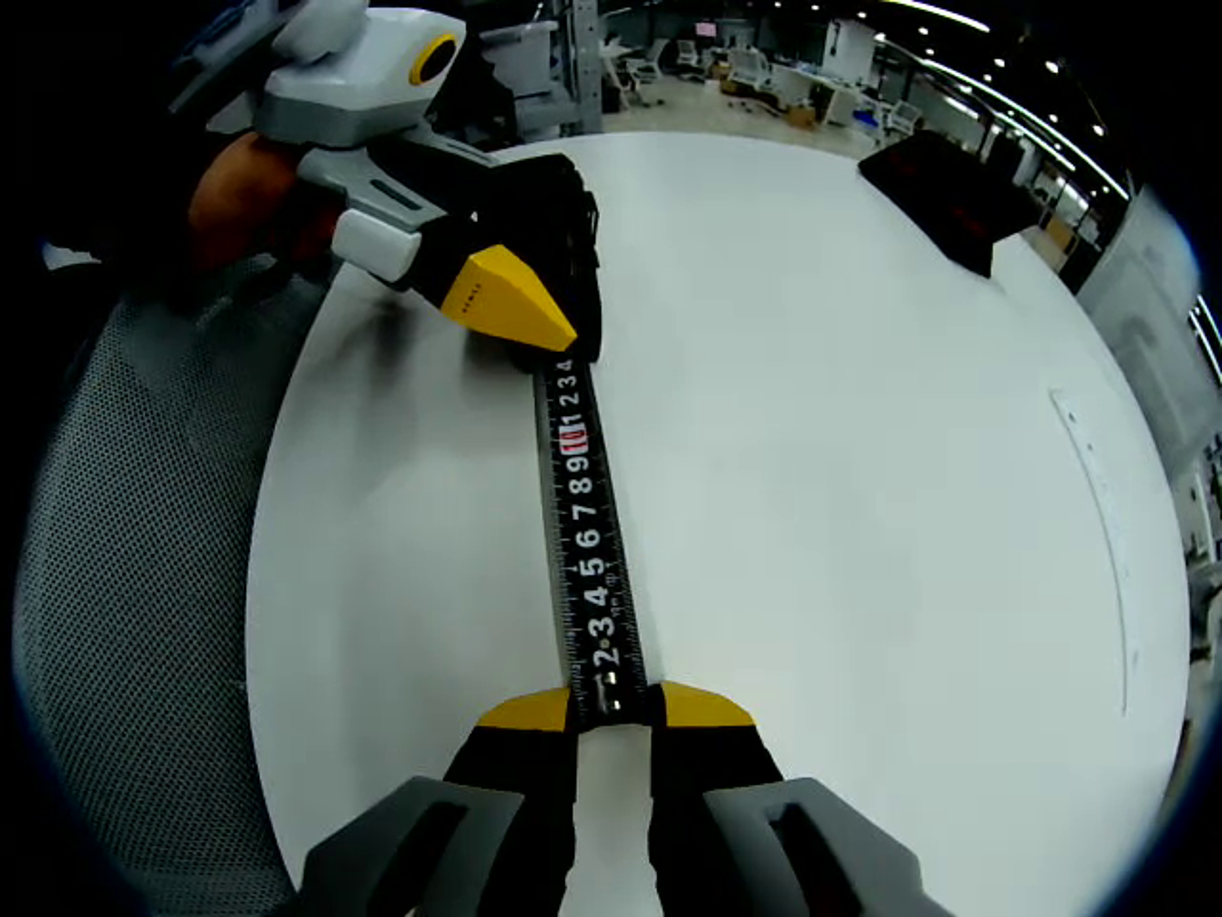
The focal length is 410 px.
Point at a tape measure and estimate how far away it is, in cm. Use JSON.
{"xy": [592, 591], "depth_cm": 11.8}
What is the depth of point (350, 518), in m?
0.150
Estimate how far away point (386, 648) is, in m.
0.129
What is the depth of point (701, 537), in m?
0.147
